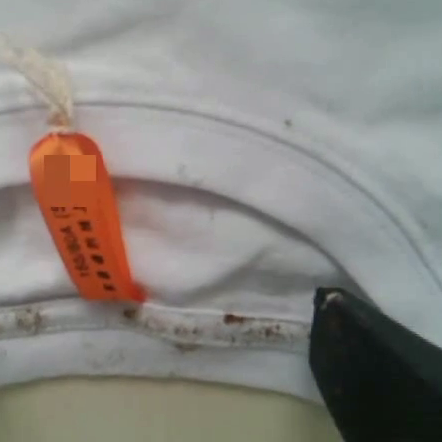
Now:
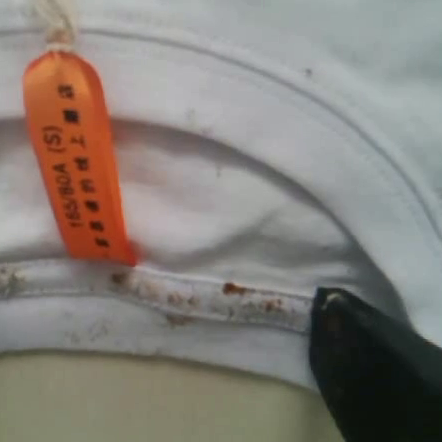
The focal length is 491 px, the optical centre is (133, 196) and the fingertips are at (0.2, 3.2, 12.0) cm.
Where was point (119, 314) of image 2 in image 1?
[133, 344]
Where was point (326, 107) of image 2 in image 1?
[305, 153]
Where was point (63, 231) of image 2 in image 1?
[74, 279]
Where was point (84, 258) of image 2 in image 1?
[96, 299]
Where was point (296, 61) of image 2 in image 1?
[278, 115]
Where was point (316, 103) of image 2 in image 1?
[295, 150]
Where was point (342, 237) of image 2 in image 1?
[330, 267]
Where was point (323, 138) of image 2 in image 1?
[306, 181]
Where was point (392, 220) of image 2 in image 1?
[378, 250]
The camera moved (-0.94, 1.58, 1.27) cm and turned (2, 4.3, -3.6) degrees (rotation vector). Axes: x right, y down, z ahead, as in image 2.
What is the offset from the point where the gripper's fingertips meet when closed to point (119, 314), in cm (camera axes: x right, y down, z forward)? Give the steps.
Same point in image 1: (133, 344)
Lens distortion: small
With the camera's turn undone = (133, 344) rotated by (-2, -4.3, 3.6) degrees = (86, 362)
Disparity in y = 362 - 314 = 48 px
Pixels from centre = 362 - 196 = 166 px
Depth = (focal length * move down - pixels from centre * move ahead) / disparity = (491 * 1.58 - 166 * 1.27) / 48 = (775.78 - 210.82) / 48 = 564.96 / 48 = 11.8 cm
Right of the camera = (x - centre x) * depth / focal length = (119 - 133) * 11.8 / 491 = -0.3 cm
Down from the camera = (y - centre y) * depth / focal length = (314 - 196) * 11.8 / 491 = 2.8 cm
Offset = (right, down, depth) - fingertips = (-0.3, 2.8, 11.8) - (0.2, 3.2, 12.0) = (-0.5, -0.4, -0.2) cm
If I closed now, would that point be between the fingertips? yes
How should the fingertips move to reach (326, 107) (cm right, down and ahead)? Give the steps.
Same point in image 1: (305, 153)
Lens distortion: small
With the camera's turn undone = (305, 153) rotated by (-2, -4.3, 3.6) degrees = (266, 180)
Disparity in y = 180 - 107 = 73 px
Pixels from centre = 180 - 196 = -16 px
Depth = (focal length * move down - pixels from centre * move ahead) / disparity = (491 * 1.58 - (-16) * 1.27) / 73 = (775.78 - (-20.32)) / 73 = 796.1 / 73 = 10.9 cm
Right of the camera = (x - centre x) * depth / focal length = (326 - 133) * 10.9 / 491 = 4.3 cm
Down from the camera = (y - centre y) * depth / focal length = (107 - 196) * 10.9 / 491 = -2.0 cm
Offset = (right, down, depth) - fingertips = (4.3, -2.0, 10.9) - (0.2, 3.2, 12.0) = (4.1, -5.2, -1.1) cm
If I closed now, would that point be between the fingertips? no
